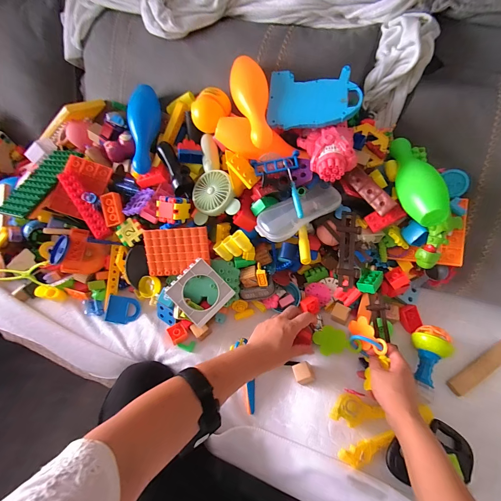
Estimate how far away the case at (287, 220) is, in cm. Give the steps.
Endpoints: (258, 233), (337, 190)
Real span: about 16.5 cm
Apparent span = sqrt((337 - 258)^2 + (233 - 190)^2) = 90 px
Focal length: about 270 px
Depth = focal length * real span / apparent span = 270 * 16.5 / 90 = 49.5 cm
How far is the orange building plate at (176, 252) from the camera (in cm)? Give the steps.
Endpoints: (145, 250), (209, 250)
Real span: about 12.7 cm
Apparent span = 209 - 145 = 64 px
Depth = focal length * real span / apparent span = 270 * 12.7 / 64 = 53.6 cm
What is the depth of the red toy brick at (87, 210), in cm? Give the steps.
Endpoints: (63, 172), (105, 238)
Real span: about 16.3 cm
Apparent span = sqrt((105 - 63)^2 + (238 - 172)^2) = 78 px
Depth = focal length * real span / apparent span = 270 * 16.3 / 78 = 56.4 cm
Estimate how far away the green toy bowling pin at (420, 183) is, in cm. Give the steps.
Endpoints: (395, 139), (438, 225)
Real span: about 16.3 cm
Apparent span = sqrt((438 - 395)^2 + (225 - 139)^2) = 96 px
Depth = focal length * real span / apparent span = 270 * 16.3 / 96 = 45.8 cm
